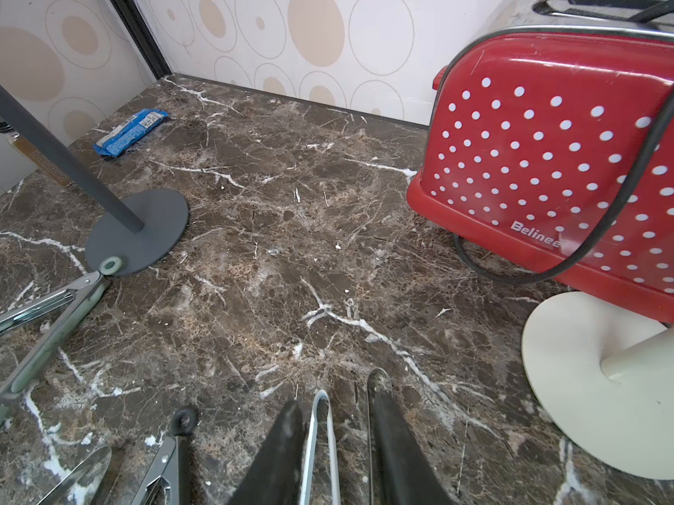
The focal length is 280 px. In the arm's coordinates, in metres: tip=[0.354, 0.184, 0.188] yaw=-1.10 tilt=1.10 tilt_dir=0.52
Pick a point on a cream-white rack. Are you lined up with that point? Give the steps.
Cream-white rack: pixel (591, 428)
Where the gripper would land if lowered vertically: (360, 447)
Gap right in the image ≈ 0.184 m
Gap up in the image ≈ 0.011 m
Image right, in the arm's axes = (cos(yaw), sin(yaw)) = (cos(-1.10), sin(-1.10)) = (0.454, -0.891)
Image up, in the arm's axes = (-sin(yaw), cos(yaw)) = (0.891, 0.454)
Move = gap right × image right + gap up × image up = 0.184 × (0.454, -0.891) + 0.011 × (0.891, 0.454) = (0.093, -0.159) m
Target = tip + move = (0.354, 0.184) + (0.093, -0.159) = (0.447, 0.025) m
Length of the move = √(0.093² + (-0.159)²) = 0.184 m
Lined up (within 0.02 m)? 0.184 ≥ 0.02, so no
